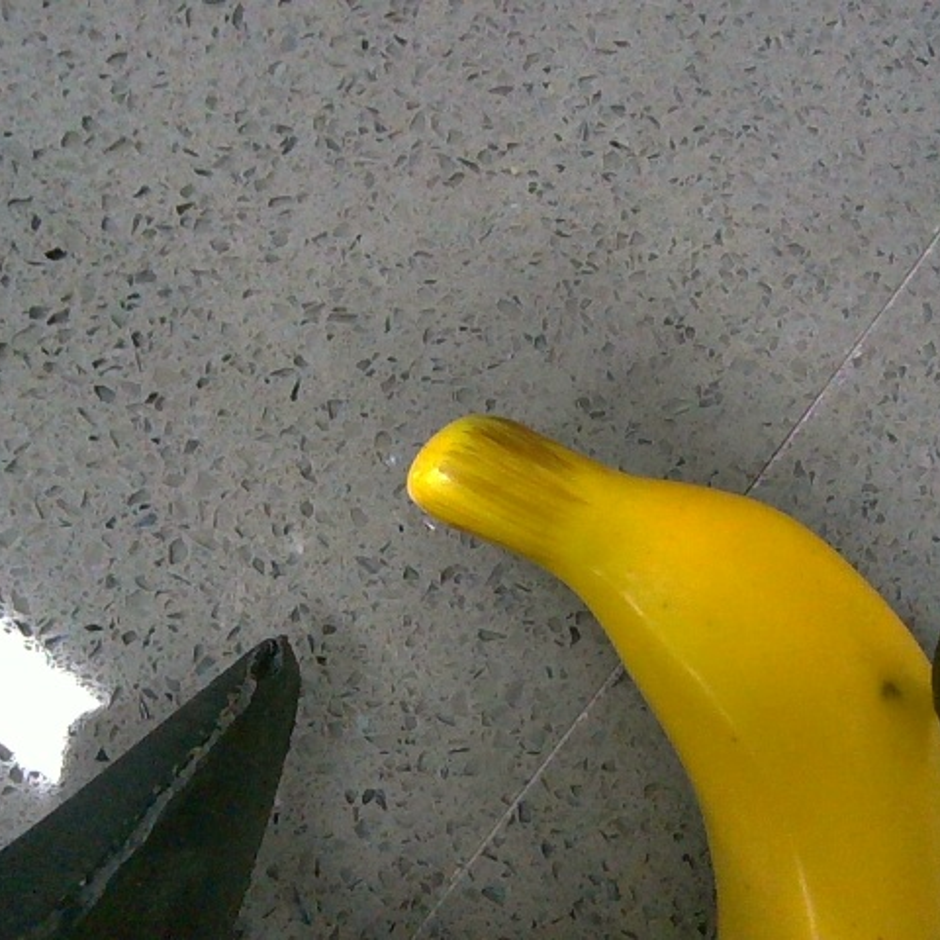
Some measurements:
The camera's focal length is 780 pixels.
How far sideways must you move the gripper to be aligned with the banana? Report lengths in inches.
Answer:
right by 1.0
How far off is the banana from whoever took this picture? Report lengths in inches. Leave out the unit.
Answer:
4.0
